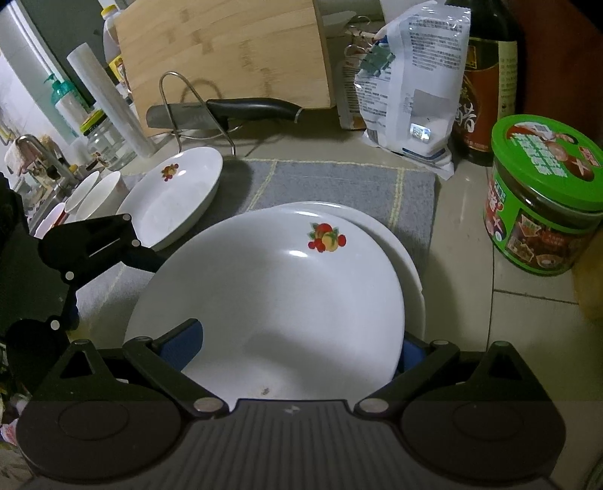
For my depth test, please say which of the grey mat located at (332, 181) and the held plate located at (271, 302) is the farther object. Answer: The grey mat
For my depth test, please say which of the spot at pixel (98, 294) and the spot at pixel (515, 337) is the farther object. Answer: The spot at pixel (98, 294)
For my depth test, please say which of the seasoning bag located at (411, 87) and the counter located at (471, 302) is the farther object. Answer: The seasoning bag
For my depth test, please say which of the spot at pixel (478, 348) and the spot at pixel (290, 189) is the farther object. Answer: The spot at pixel (290, 189)
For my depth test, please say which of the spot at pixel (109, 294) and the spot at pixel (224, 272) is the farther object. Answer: The spot at pixel (109, 294)
